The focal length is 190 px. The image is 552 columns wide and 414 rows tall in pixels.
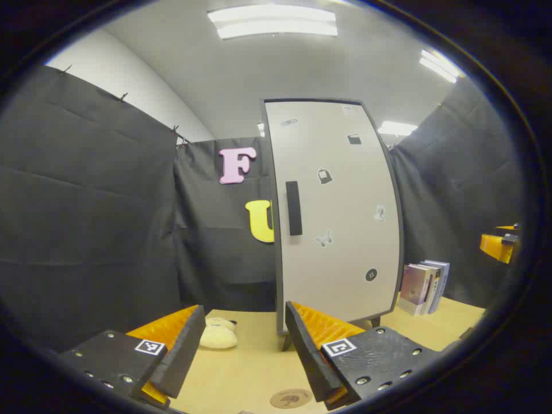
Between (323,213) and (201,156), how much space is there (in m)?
1.252

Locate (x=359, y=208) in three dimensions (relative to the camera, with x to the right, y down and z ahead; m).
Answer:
(0.255, 0.004, 0.522)

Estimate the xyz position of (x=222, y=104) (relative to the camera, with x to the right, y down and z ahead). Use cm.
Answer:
(-83.5, -204.7, 264.4)

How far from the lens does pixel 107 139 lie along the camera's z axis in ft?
2.037

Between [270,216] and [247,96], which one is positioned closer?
[270,216]

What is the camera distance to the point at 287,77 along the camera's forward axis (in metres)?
2.052

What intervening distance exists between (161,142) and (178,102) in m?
1.781

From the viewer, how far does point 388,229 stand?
1.654 ft

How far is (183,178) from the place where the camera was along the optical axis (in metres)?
1.255

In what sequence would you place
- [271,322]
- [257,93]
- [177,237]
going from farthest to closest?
[257,93], [177,237], [271,322]

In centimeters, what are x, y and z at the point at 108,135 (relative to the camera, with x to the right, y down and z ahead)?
(-90.5, -47.1, 62.8)

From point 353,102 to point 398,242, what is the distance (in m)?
0.618

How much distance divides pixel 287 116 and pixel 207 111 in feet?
9.825

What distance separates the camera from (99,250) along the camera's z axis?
0.516 meters

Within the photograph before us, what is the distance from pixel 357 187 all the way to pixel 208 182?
3.544 feet

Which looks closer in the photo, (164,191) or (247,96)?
(164,191)

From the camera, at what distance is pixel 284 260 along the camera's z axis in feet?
1.594

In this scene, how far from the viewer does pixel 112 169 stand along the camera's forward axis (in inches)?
26.36

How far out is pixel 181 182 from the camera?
123.8cm

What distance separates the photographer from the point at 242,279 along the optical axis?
41.44 inches

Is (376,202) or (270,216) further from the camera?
(270,216)

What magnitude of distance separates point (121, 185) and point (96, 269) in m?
0.533

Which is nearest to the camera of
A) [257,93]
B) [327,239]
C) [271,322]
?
[327,239]
